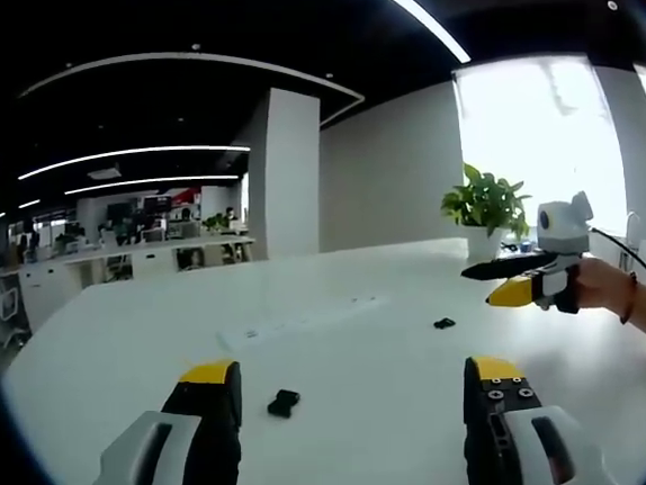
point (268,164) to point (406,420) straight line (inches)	109
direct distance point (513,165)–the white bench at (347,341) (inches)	93
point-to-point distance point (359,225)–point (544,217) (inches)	118
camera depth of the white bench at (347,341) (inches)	11
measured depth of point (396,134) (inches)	103
